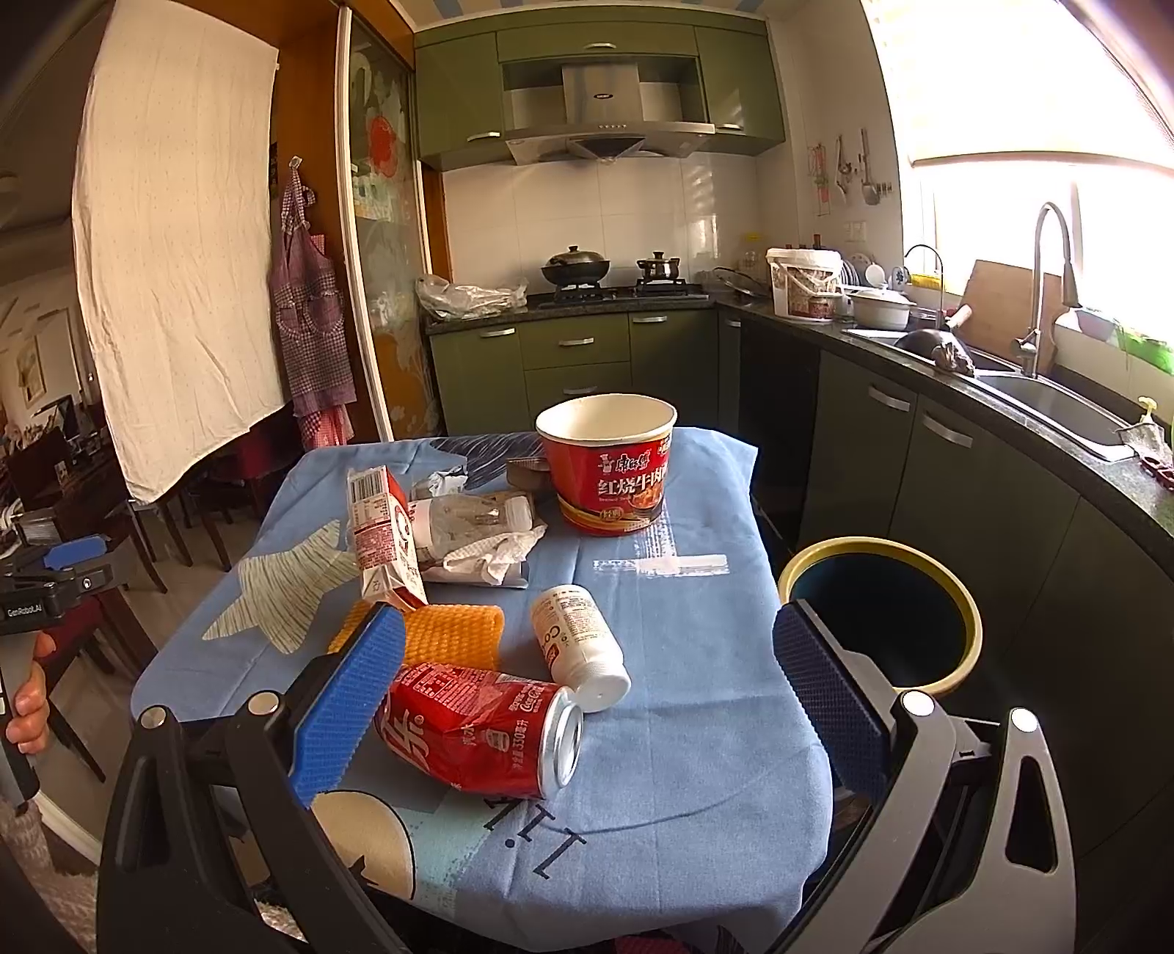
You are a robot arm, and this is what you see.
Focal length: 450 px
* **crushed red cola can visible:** Yes
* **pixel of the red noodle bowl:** (610, 467)
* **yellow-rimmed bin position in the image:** (881, 610)
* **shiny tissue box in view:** No
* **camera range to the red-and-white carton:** 31.1 centimetres
